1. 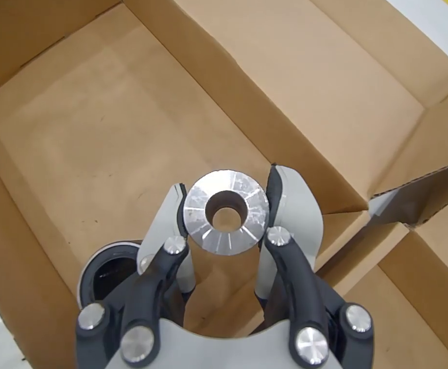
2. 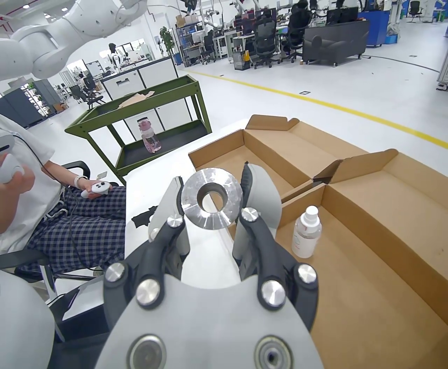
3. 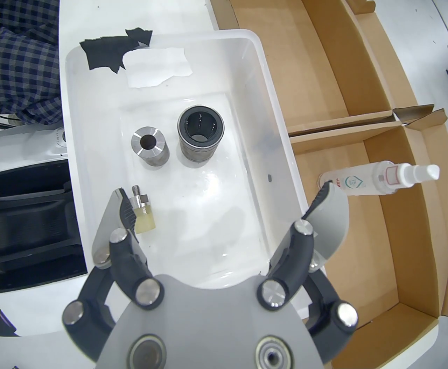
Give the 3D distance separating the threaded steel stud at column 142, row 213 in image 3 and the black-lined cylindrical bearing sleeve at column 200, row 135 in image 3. 13.3 centimeters
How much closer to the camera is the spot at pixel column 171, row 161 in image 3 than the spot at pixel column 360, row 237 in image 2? 5.6 centimeters
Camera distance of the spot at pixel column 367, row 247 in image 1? 13.4 centimeters
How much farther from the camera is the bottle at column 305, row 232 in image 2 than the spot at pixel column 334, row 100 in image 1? 7.8 centimeters
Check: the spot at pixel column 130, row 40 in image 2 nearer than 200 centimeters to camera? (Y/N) N
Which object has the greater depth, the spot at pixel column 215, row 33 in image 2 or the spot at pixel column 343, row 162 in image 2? the spot at pixel column 215, row 33 in image 2
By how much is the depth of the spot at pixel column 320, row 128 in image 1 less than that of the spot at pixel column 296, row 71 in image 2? 302.7 centimeters
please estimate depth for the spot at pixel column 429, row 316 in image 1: 16.9 centimeters
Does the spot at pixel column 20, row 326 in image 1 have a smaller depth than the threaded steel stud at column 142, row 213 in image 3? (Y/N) Y
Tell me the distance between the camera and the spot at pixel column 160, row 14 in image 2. 504.3 centimeters
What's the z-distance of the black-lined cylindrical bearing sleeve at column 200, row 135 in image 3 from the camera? 24.5 centimeters
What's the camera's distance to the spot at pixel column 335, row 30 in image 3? 27.4 centimeters
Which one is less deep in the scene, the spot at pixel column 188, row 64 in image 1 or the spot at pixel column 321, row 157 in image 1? the spot at pixel column 321, row 157 in image 1
